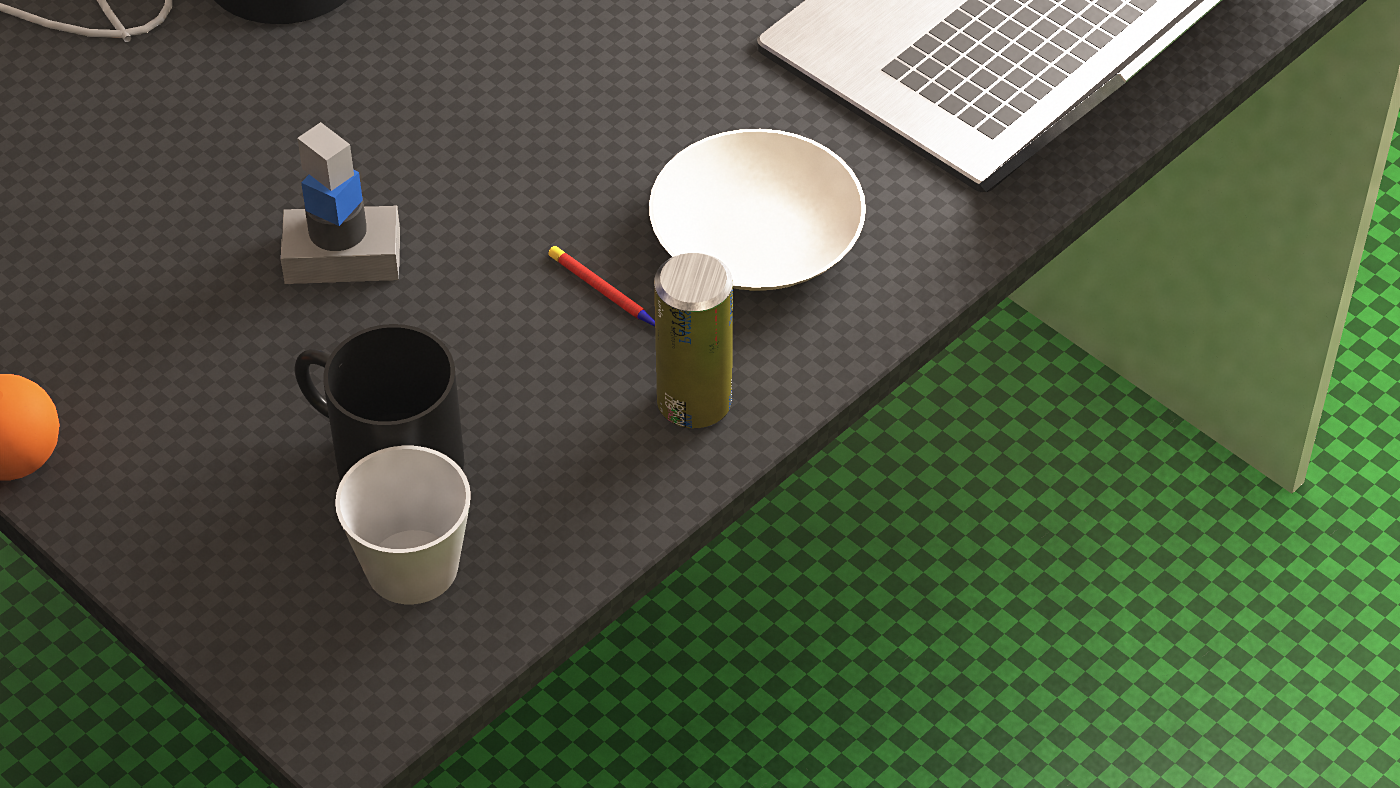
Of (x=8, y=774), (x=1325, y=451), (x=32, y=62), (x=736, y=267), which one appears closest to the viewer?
(x=736, y=267)

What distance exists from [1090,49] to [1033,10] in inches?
2.40

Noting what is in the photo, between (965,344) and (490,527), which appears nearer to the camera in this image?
(490,527)

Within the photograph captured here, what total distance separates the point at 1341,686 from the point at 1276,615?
0.320 feet

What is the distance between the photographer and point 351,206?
2114 millimetres

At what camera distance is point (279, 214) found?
2.20 metres

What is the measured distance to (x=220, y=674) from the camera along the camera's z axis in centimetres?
193.7

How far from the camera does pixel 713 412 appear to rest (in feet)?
6.74

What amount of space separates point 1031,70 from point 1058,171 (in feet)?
0.32

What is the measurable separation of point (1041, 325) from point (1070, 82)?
851mm

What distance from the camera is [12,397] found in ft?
6.57

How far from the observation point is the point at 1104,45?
2.29 metres

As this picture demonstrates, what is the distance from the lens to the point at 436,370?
2.02 m

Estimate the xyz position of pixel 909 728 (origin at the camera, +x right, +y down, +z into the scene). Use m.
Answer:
(0.198, 0.316, 2.781)

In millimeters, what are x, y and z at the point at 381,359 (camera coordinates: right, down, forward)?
(-219, -24, 2025)

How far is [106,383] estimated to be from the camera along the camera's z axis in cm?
209.5

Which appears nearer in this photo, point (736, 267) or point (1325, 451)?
point (736, 267)
